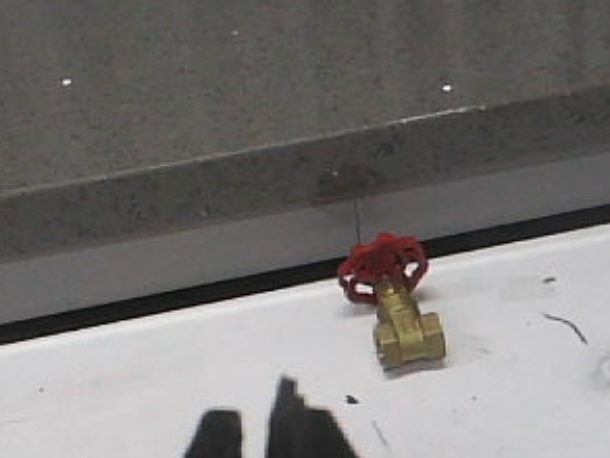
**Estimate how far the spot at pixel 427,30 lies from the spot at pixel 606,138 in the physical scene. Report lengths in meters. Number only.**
0.149

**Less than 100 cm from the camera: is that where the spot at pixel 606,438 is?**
Yes

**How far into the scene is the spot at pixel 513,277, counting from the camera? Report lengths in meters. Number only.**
0.596

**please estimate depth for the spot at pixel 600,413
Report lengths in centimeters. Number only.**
49.1

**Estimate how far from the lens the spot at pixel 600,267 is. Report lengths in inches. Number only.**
23.4

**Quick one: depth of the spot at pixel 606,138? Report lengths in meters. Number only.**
0.603

